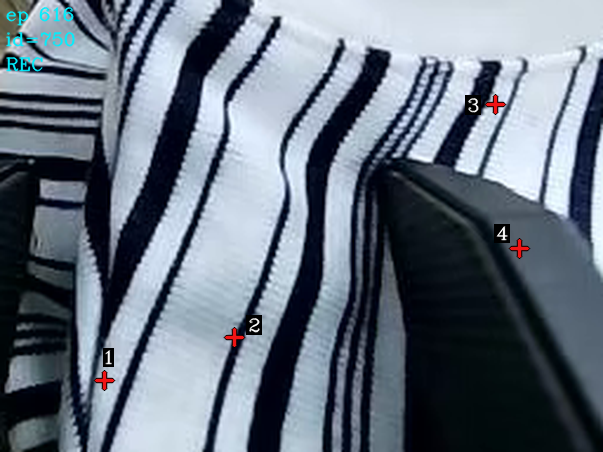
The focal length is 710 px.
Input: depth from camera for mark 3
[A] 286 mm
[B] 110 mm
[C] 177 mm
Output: [B]
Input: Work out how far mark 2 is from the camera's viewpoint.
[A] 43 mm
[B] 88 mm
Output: [B]
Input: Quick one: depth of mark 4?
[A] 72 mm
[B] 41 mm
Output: [A]
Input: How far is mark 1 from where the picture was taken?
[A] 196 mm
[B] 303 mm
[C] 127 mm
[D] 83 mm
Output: [D]
